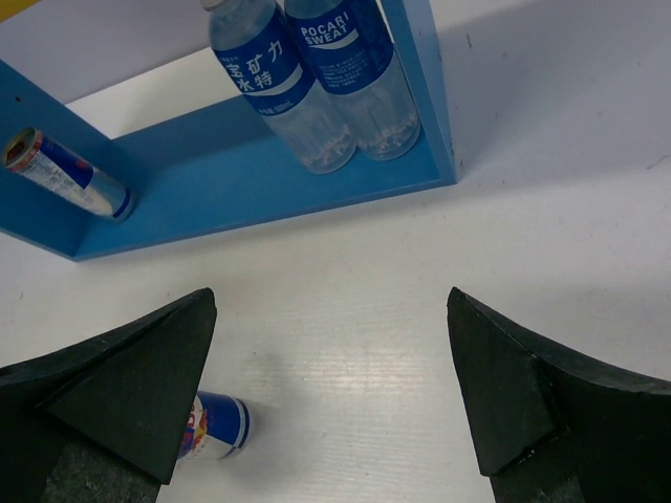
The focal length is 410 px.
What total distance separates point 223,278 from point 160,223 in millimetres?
131

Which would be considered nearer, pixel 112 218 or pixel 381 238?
pixel 381 238

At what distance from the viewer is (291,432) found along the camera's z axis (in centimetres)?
34.4

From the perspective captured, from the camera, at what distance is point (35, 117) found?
524 millimetres

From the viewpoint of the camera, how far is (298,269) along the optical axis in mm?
407

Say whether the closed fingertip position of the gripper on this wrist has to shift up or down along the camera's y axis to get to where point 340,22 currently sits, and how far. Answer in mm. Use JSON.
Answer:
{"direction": "up", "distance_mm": 171}

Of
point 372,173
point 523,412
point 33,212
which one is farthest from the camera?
point 33,212

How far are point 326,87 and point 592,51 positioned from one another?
0.839 feet

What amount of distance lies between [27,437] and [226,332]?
0.356m

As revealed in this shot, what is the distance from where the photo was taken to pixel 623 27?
14.80 inches

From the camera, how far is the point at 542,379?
76 millimetres

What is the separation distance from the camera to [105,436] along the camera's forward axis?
0.084 m

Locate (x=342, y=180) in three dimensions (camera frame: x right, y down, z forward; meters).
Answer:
(-0.002, -0.070, 0.418)

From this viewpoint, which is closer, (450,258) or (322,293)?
(450,258)

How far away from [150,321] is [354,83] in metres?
0.262

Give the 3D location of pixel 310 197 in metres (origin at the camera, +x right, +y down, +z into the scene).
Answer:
(-0.034, -0.054, 0.426)

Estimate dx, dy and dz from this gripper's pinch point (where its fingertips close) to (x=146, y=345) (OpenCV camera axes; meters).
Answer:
(-0.043, 0.005, -0.049)

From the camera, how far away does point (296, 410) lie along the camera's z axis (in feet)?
1.149

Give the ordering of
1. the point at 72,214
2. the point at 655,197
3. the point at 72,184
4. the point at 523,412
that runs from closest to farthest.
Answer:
1. the point at 523,412
2. the point at 655,197
3. the point at 72,184
4. the point at 72,214

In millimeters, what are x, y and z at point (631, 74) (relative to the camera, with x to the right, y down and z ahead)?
(250, -152, 354)

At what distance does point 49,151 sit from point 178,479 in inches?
14.28

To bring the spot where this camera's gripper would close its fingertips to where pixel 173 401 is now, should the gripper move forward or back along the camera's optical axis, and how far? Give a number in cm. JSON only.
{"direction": "back", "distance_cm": 3.4}

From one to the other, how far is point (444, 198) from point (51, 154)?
0.416 m

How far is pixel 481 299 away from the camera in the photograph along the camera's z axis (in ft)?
1.073

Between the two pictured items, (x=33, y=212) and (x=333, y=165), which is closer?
(x=333, y=165)

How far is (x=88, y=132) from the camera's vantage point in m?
0.592

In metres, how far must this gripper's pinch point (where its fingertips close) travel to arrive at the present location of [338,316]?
0.224
